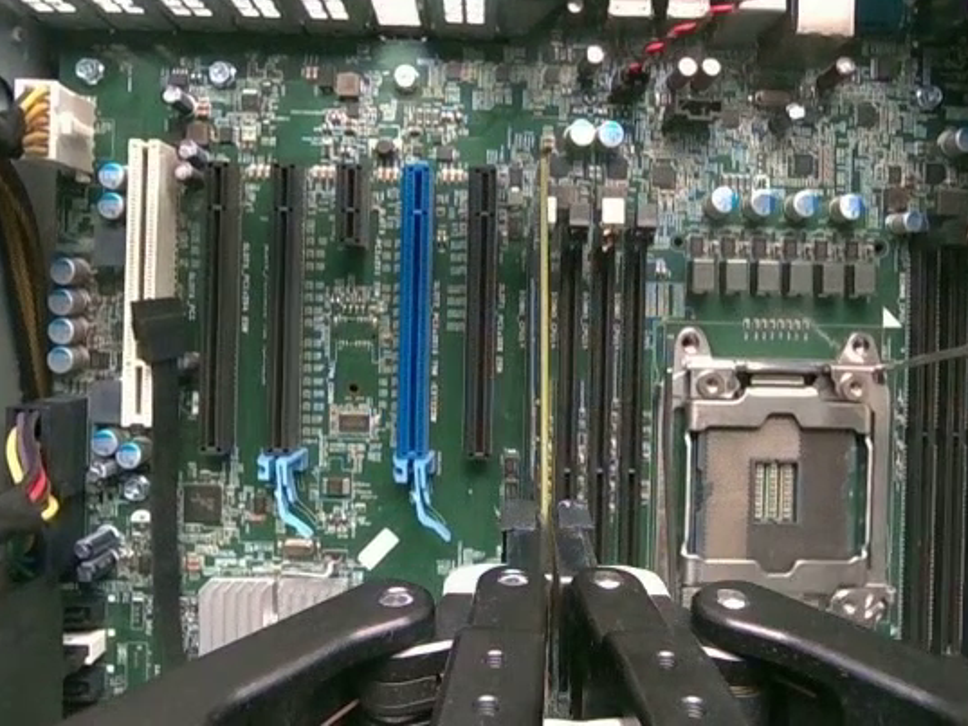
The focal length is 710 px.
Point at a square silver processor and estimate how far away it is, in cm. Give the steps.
Location: (786, 436)
Opposite edges: (685, 477), (889, 473)
Span in the image = √((889 - 685)² + (477 - 473)²) = 204 px
Real span ≈ 6.7 cm
Distance from the camera = focal length · real span / span in the image = 710 · 6.7 / 204 = 23.3 cm
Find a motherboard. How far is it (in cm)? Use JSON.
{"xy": [484, 280], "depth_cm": 22.2}
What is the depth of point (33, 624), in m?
0.188
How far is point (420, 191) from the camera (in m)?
0.218
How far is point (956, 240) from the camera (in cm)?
21.1
